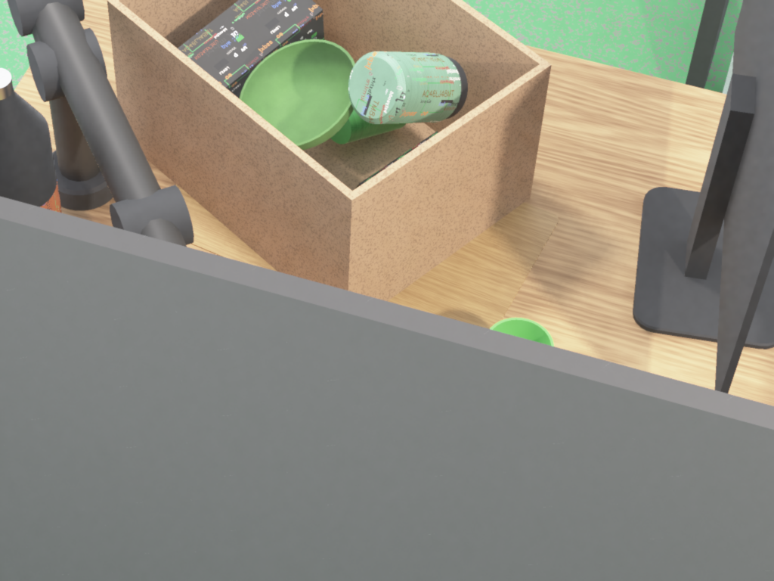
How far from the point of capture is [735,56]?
2.097 meters

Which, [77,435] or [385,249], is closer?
[77,435]

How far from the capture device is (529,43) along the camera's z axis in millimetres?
3530

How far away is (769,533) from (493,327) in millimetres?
596

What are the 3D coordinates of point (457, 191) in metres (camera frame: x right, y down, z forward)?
(0.078, -0.109, 1.955)

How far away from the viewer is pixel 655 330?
6.490 ft

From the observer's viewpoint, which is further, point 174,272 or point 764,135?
point 764,135

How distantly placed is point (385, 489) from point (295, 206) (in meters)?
0.537

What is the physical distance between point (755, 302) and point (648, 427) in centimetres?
42.0

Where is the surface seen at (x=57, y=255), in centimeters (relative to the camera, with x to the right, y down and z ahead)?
(-24.8, -2.6, 132.5)

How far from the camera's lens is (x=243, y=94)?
1.974 m

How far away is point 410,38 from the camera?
82.50 inches

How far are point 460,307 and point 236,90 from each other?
0.358 m

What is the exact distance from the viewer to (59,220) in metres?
1.313

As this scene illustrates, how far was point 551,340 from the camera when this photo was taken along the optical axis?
6.101 feet

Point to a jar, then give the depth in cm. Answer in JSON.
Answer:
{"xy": [407, 87], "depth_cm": 186.1}

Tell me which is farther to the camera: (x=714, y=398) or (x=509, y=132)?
(x=509, y=132)

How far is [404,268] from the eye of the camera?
6.484 ft
